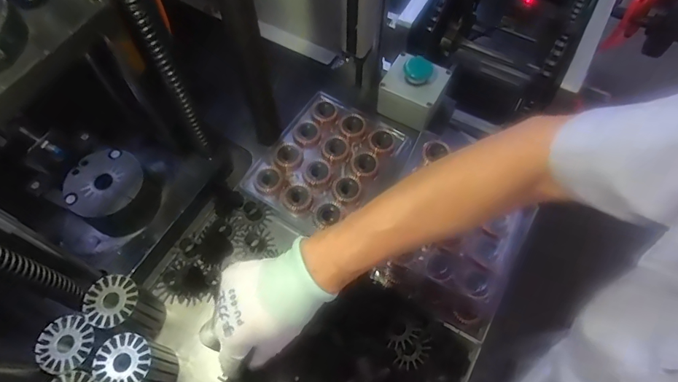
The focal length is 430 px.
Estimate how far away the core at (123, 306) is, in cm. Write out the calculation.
Edge pixels: (83, 296), (166, 313)
Real size ≈ 9.1 cm
Apparent size = √((166 - 83)² + (313 - 296)²) = 85 px
Depth = focal length · real size / apparent size = 430 · 9.1 / 85 = 46.0 cm
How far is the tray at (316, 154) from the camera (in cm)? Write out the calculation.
Edge pixels: (379, 120), (288, 223)
Real size ≈ 18.5 cm
Apparent size = √((379 - 288)² + (223 - 120)²) = 137 px
Depth = focal length · real size / apparent size = 430 · 18.5 / 137 = 58.1 cm
